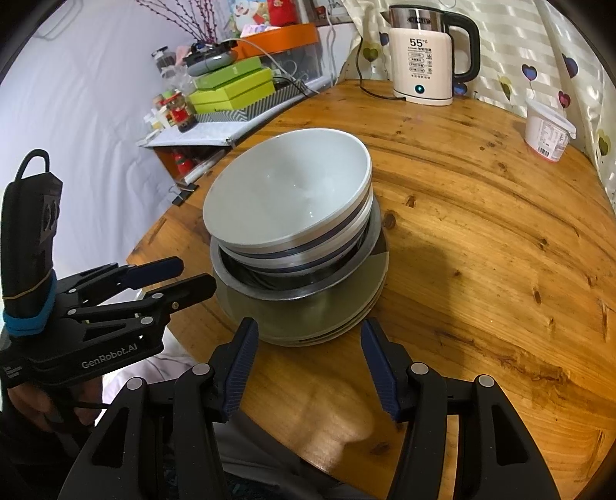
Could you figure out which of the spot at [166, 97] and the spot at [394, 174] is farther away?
spot at [166, 97]
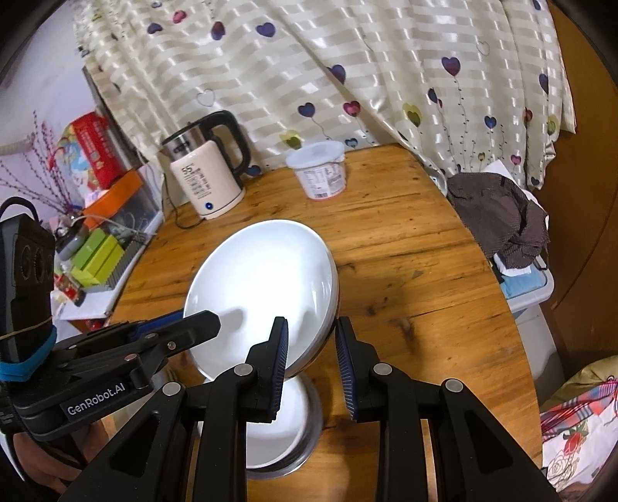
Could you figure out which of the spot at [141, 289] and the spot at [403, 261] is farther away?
spot at [141, 289]
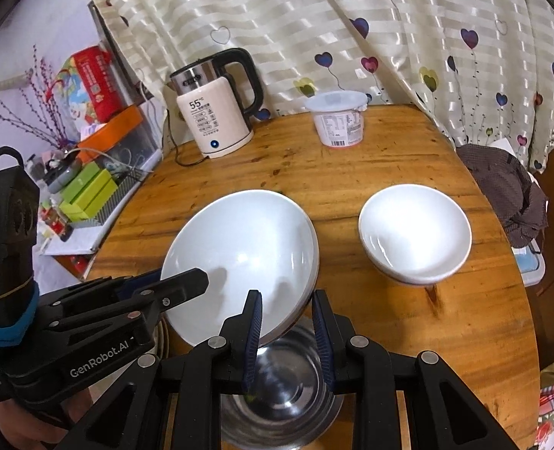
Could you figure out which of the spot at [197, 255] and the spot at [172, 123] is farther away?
spot at [172, 123]
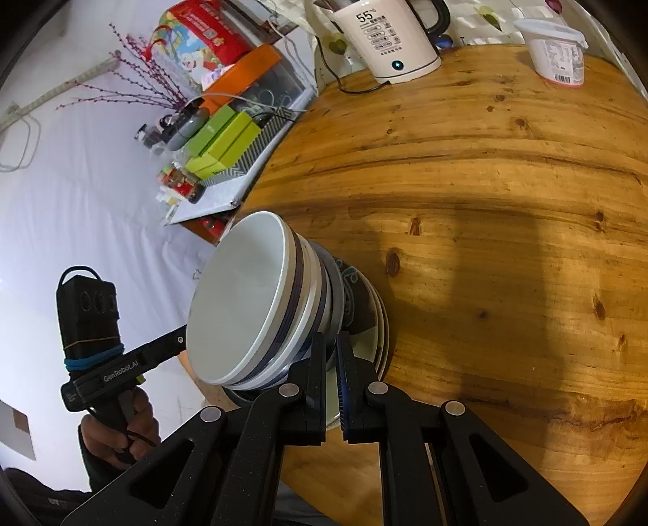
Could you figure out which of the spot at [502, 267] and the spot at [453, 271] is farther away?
spot at [453, 271]
